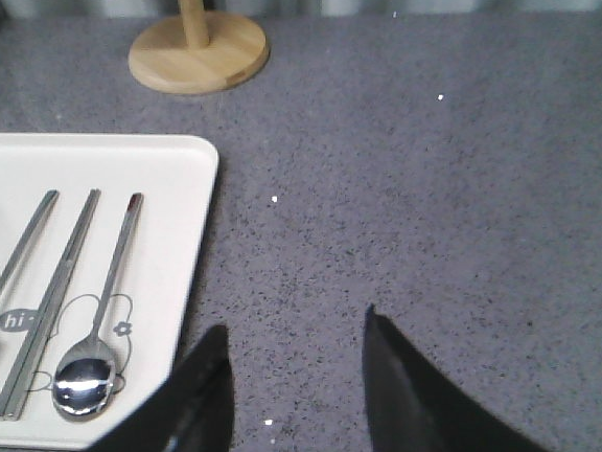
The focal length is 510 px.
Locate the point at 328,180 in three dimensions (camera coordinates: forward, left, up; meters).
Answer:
(0.431, -0.023, 0.038)

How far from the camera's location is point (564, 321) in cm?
34.0

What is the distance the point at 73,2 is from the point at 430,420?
0.70 m

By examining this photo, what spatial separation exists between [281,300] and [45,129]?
298 millimetres

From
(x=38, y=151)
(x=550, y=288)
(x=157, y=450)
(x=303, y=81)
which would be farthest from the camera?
(x=303, y=81)

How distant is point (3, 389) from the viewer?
0.31 m

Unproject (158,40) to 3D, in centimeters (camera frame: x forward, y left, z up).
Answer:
(56.4, 15.8, 20.5)

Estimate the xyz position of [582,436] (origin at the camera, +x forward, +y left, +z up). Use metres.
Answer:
(0.292, -0.155, -0.116)

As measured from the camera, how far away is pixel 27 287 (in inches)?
14.27

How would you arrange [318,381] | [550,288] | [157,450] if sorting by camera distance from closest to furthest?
[157,450], [318,381], [550,288]

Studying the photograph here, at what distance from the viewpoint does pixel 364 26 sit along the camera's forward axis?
0.60 metres

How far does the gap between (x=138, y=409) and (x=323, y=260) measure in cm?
29.9

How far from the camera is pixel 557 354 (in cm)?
32.5

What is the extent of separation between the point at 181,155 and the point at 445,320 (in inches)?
10.18

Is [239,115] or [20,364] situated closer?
[20,364]

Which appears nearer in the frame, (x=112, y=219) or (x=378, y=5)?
(x=112, y=219)

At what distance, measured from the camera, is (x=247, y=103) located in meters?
0.51

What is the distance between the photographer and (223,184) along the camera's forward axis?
429mm

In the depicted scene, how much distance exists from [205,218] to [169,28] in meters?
0.30

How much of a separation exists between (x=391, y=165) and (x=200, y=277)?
0.19 metres

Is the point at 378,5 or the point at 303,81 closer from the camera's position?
the point at 303,81

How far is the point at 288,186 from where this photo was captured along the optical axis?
42.6 cm

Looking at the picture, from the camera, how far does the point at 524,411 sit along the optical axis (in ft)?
0.99
